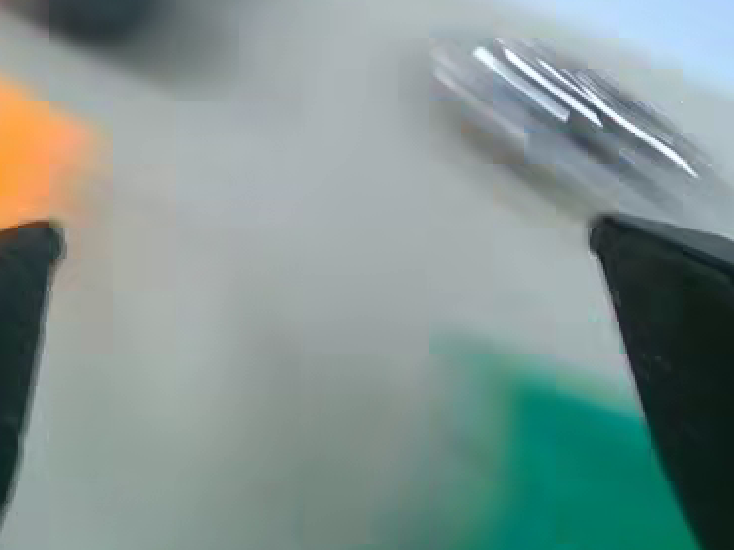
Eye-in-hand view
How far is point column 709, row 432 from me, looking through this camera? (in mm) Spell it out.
Eighty-two millimetres.
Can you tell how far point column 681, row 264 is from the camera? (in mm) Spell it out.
Eighty-six millimetres.
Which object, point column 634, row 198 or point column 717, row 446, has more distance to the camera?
Point column 634, row 198.
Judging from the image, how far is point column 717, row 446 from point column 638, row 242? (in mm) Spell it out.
Twenty-six millimetres.
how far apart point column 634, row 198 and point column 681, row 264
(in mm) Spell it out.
Three hundred nine millimetres.
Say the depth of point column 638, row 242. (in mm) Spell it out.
Ninety-seven millimetres.
